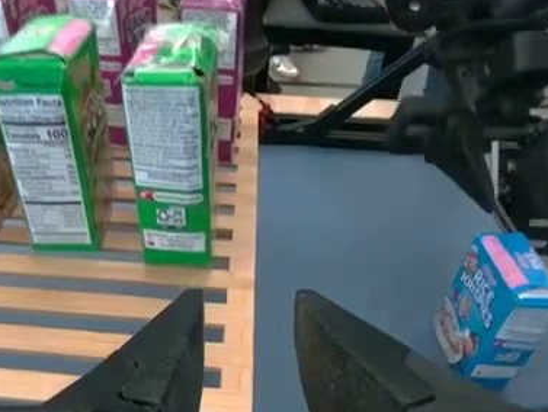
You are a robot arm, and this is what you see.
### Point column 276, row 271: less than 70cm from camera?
Yes

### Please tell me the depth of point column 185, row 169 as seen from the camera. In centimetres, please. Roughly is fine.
About 24cm

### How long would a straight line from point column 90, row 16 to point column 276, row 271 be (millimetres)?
About 320mm

